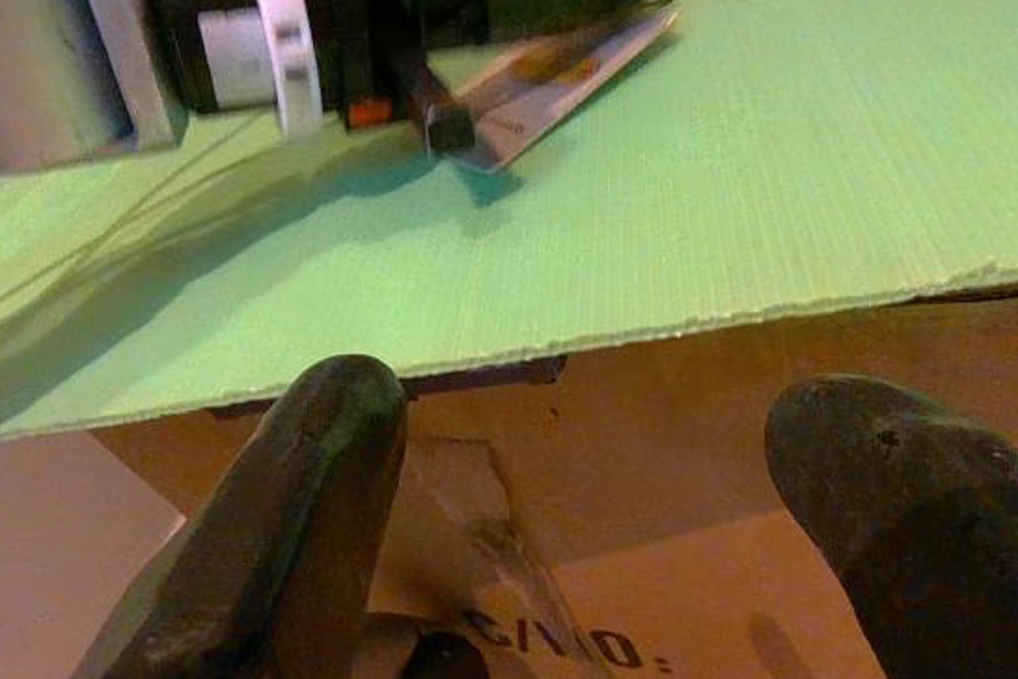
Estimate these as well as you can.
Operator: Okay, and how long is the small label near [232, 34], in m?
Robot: 0.024 m
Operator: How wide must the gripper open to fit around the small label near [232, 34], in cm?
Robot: 1.6 cm
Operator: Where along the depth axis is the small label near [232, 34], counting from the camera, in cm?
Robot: 19.0 cm
